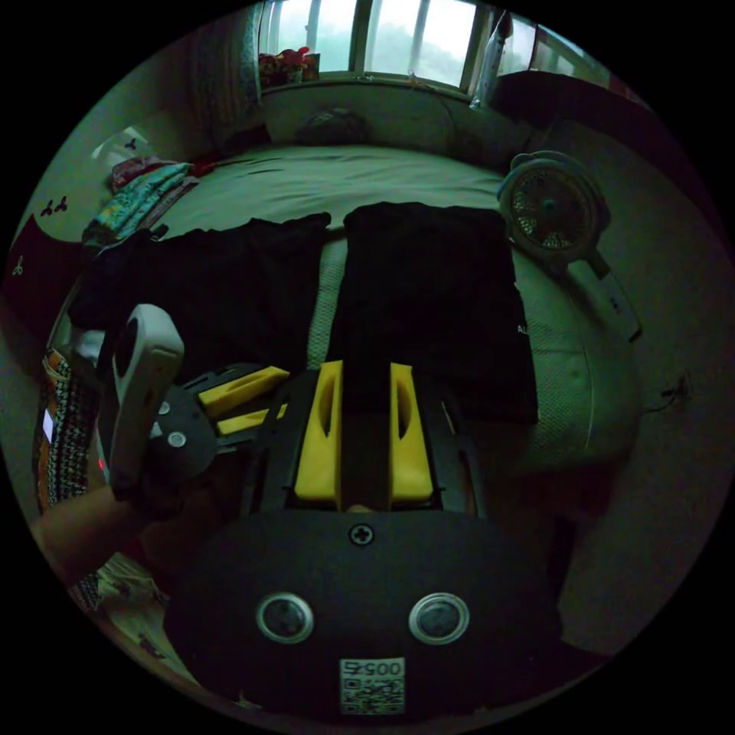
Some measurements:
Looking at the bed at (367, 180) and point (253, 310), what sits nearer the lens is point (253, 310).
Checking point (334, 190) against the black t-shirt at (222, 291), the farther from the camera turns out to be point (334, 190).
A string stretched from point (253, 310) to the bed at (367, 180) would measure 632 mm.
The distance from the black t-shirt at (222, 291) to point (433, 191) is 708 mm.
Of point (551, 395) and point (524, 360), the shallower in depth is point (524, 360).
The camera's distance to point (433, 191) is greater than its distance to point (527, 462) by 257 mm.
